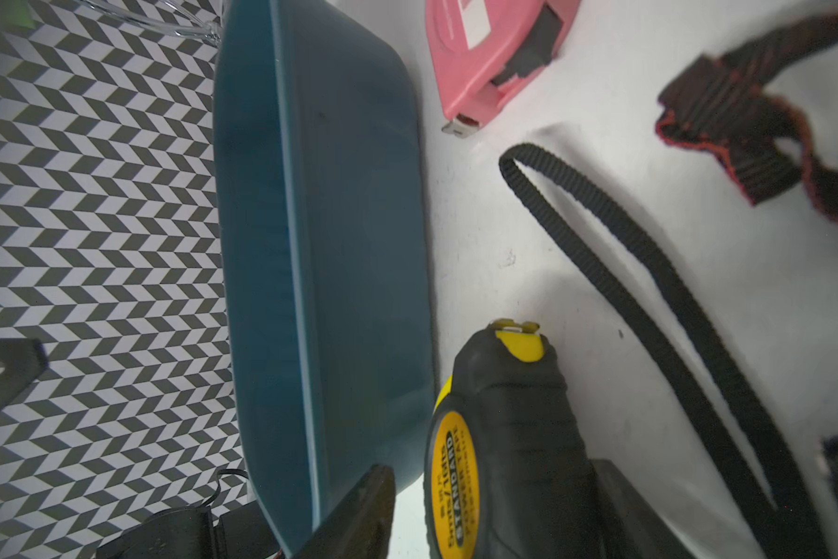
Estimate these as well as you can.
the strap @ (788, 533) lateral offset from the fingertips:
Right by 72 millimeters.
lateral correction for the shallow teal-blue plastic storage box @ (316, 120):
Left.
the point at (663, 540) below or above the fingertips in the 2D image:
Below.
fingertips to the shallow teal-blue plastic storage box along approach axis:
55 millimeters.
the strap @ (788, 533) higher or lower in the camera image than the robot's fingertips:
Lower.
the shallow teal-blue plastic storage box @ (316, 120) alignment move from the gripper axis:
Left by 51 millimeters / up by 89 millimeters.
